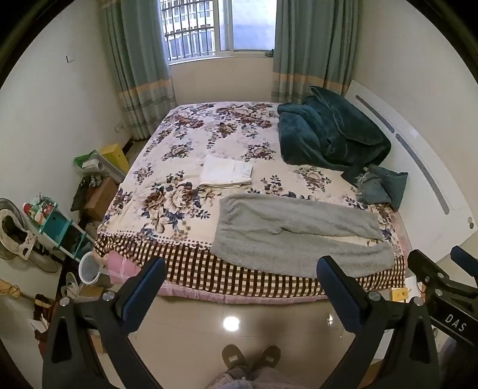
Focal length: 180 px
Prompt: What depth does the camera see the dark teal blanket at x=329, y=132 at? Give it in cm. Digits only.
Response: 98.2

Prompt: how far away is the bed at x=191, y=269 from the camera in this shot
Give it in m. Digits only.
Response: 0.687

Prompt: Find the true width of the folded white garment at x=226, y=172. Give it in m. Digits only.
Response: 0.274

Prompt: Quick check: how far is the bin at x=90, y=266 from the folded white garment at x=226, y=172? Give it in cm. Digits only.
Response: 125.1

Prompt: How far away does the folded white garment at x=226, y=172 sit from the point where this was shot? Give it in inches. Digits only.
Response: 39.1

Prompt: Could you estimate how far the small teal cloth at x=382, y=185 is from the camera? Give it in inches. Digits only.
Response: 35.1

